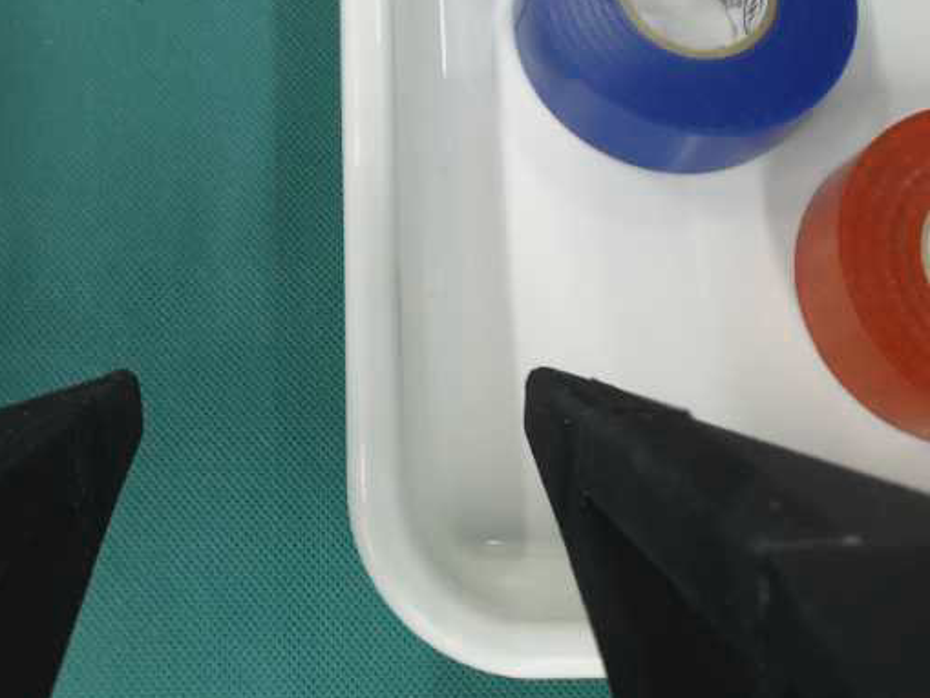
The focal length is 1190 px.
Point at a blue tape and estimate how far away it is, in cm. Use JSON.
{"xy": [660, 108], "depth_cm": 25.3}
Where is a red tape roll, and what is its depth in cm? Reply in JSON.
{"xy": [863, 269], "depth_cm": 24.6}
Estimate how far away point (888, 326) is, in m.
0.243
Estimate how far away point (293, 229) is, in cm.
26.0
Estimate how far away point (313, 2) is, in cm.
27.6
